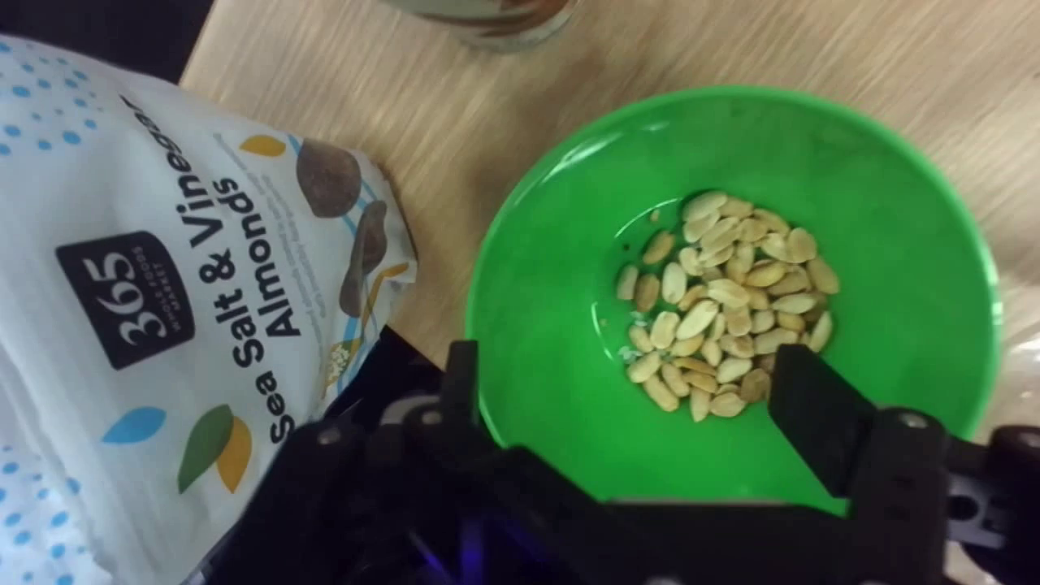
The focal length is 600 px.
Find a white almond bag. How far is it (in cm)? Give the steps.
Position in the image: (203, 284)
Edge pixels: (208, 106), (208, 552)
Size in the image = 552 - 106 = 446 px
Actual size: about 12.9 cm
Depth = focal length * actual size / size in the image = 600 * 12.9 / 446 = 17.4 cm
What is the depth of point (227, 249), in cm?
17.4
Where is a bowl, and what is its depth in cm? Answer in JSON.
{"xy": [552, 284], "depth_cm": 24.0}
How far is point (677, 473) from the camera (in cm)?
24.1
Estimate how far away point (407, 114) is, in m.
0.254
